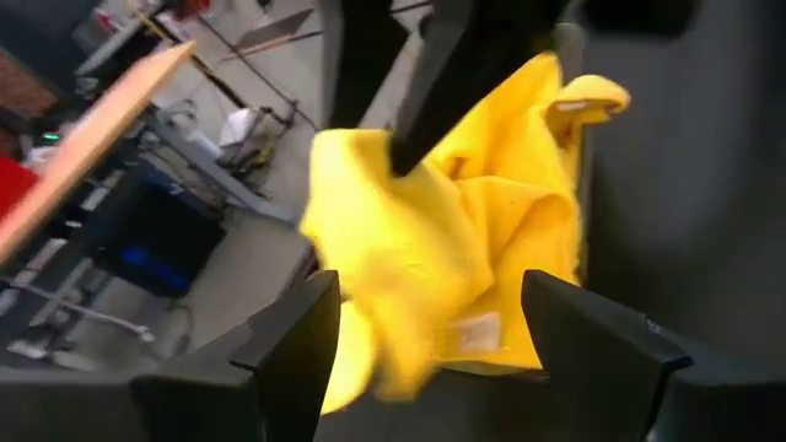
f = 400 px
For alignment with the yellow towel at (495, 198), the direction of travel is right.
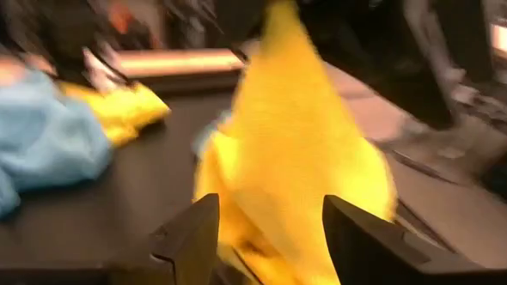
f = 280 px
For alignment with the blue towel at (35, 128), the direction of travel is left.
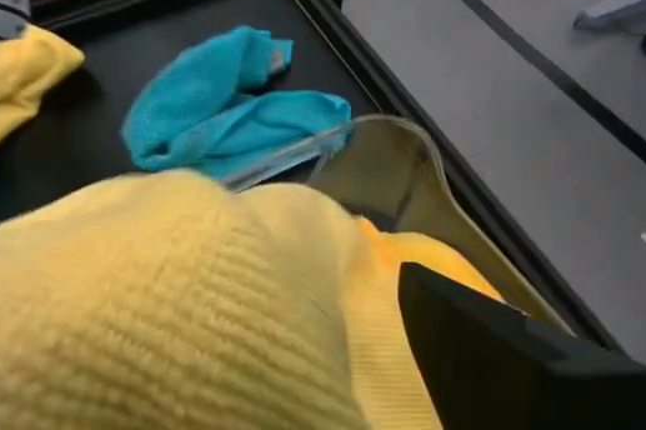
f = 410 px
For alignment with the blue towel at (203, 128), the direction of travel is left.
